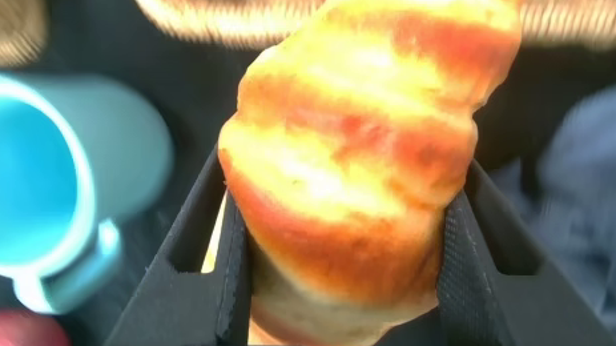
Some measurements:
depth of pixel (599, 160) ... 21.7 cm
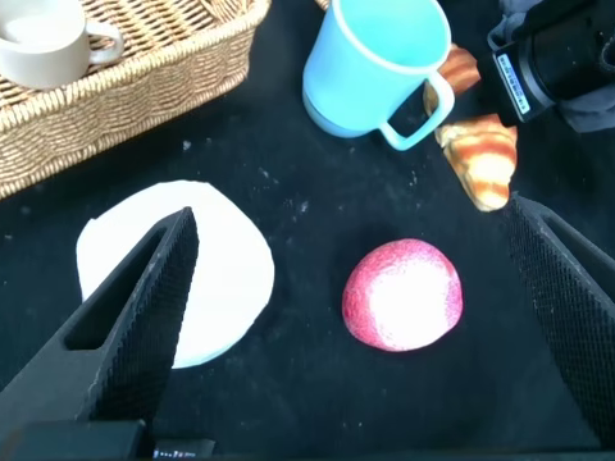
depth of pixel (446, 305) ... 23.8 cm
